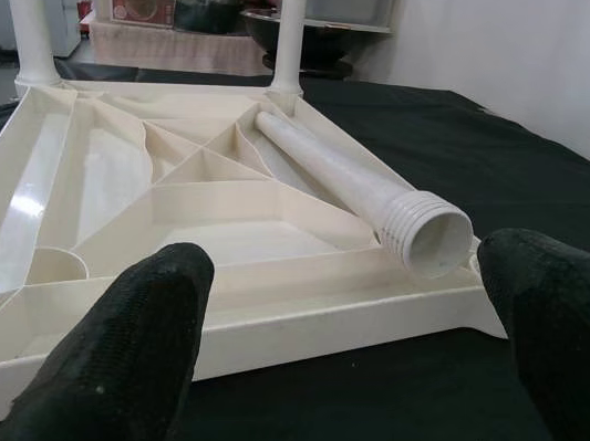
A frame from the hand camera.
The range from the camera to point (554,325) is 2.9 in.
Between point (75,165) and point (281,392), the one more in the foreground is point (281,392).
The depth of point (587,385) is 2.6 in.
